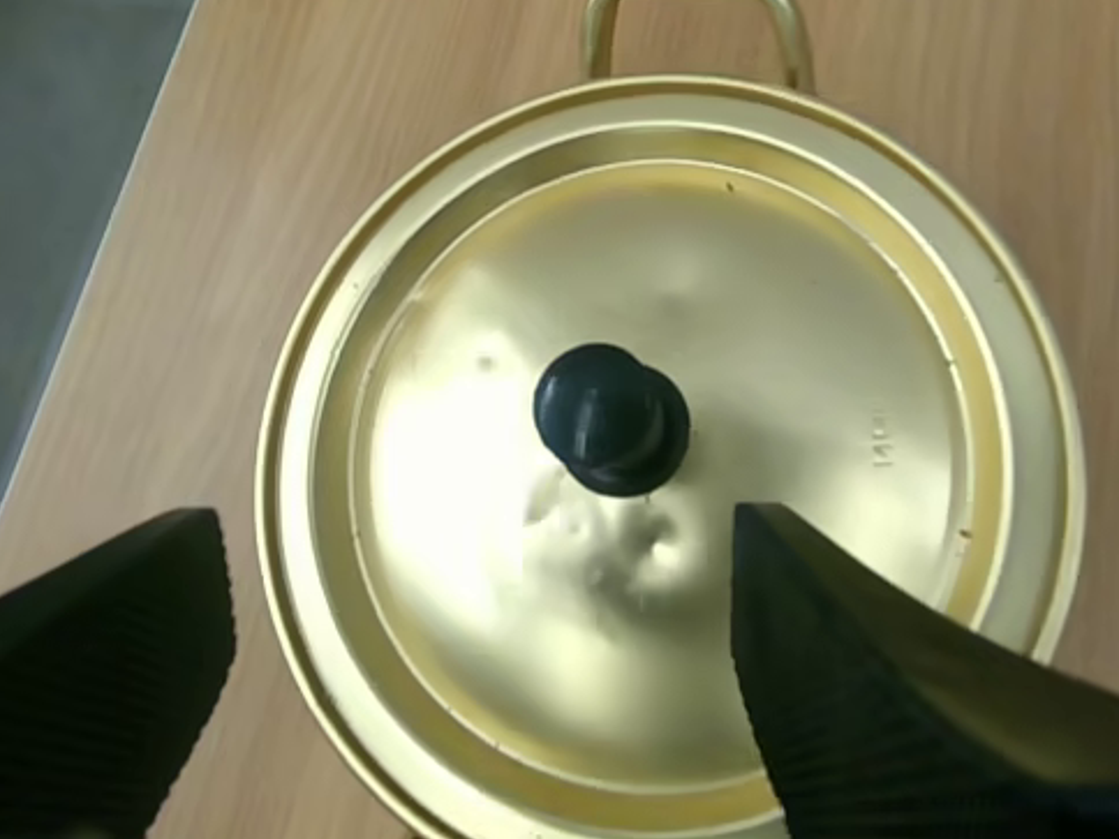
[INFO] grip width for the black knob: 0.032 m.
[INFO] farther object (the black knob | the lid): The lid.
